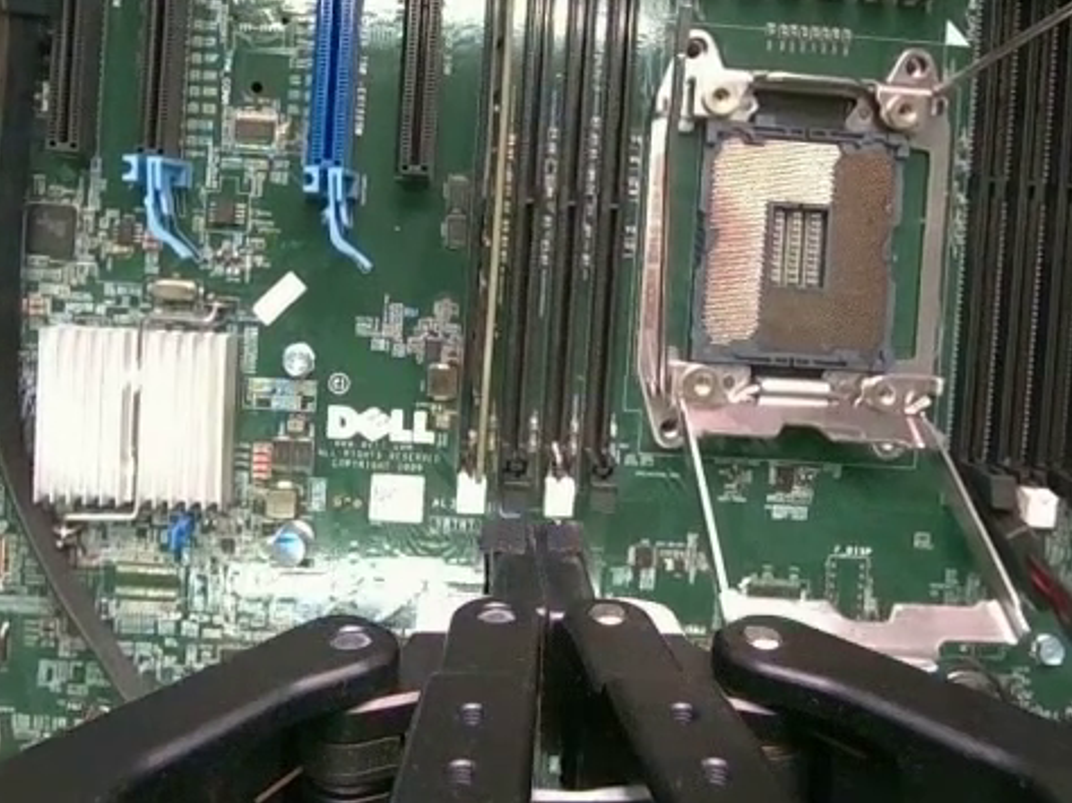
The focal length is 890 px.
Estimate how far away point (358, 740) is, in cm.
9.4
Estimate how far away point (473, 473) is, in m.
0.21
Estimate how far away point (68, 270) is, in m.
0.22
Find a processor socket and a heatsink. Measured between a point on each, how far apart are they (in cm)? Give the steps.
Processor socket: at (797, 245), depth ≈ 22.1 cm
Heatsink: at (132, 417), depth ≈ 20.9 cm
Difference in the image plane ≈ 16.6 cm
Depth difference = 22.1 − 20.9 = 1.2 cm
Straight-line distance = √(difference in the image plane² + depth difference²) = √(16.6² + 1.2²) = 16.6 cm
